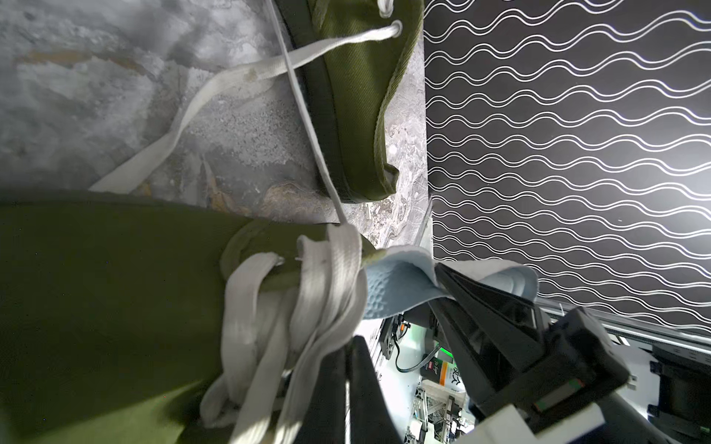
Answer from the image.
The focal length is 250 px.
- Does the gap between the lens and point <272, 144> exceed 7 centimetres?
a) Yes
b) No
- a) Yes
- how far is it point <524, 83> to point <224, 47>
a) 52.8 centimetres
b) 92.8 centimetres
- a) 52.8 centimetres
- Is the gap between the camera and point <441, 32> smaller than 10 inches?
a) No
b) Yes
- a) No
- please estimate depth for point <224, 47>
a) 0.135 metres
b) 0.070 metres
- a) 0.135 metres
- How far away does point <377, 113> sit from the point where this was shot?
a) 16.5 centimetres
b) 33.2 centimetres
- a) 16.5 centimetres
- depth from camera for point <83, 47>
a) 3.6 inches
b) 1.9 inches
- a) 3.6 inches
